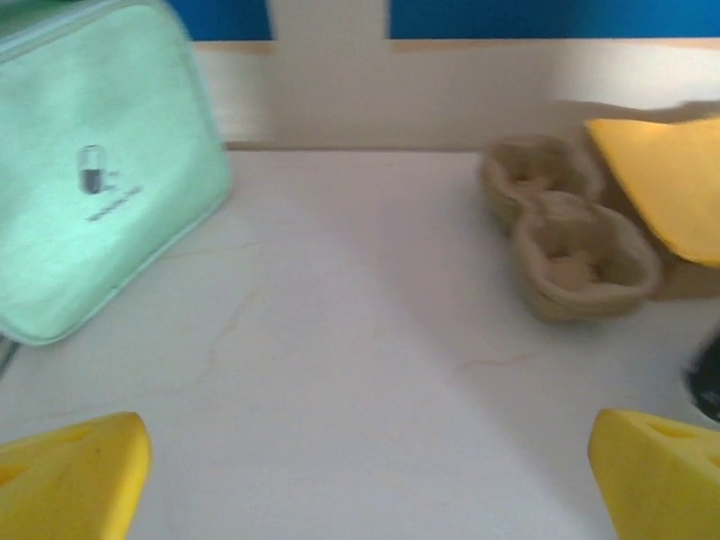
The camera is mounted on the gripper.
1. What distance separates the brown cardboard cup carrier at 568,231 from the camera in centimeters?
40.2
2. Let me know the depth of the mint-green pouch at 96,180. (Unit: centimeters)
36.0
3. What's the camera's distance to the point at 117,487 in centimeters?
8.4
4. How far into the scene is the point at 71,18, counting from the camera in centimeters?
29.9
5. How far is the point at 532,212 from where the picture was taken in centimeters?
40.3
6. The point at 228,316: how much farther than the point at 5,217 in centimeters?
10.6
